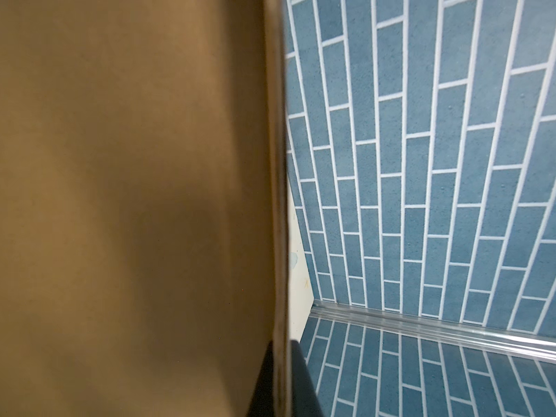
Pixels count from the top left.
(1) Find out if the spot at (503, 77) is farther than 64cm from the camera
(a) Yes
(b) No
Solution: b
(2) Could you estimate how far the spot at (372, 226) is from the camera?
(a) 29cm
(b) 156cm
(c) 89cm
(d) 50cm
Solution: d
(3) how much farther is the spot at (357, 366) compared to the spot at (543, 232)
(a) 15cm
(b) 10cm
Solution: a
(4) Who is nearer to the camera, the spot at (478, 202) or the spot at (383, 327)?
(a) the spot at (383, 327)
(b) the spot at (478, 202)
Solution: b
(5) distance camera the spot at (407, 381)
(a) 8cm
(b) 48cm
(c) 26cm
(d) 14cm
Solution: b
